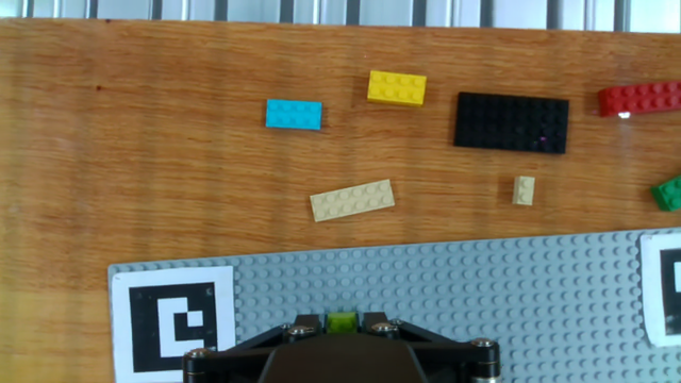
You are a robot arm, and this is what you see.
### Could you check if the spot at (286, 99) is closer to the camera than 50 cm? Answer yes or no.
yes

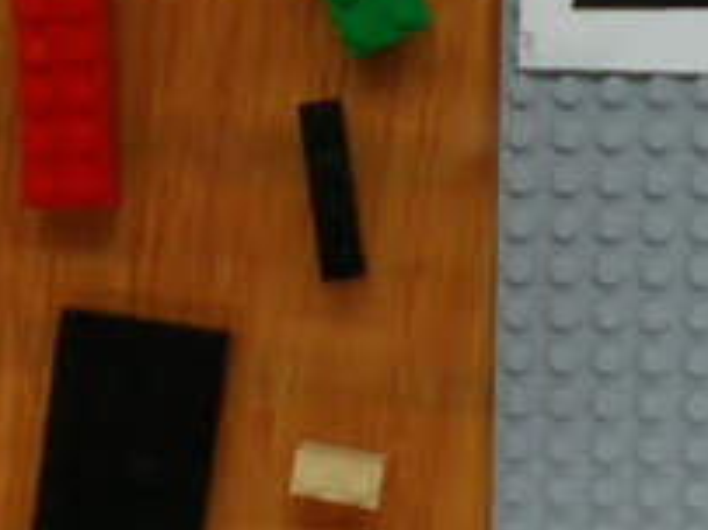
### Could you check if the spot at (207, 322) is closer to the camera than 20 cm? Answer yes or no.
no

